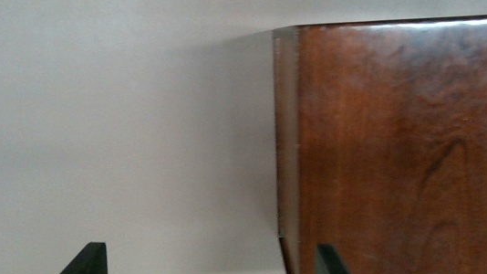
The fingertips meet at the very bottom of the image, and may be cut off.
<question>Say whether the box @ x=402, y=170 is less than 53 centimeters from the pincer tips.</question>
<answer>yes</answer>
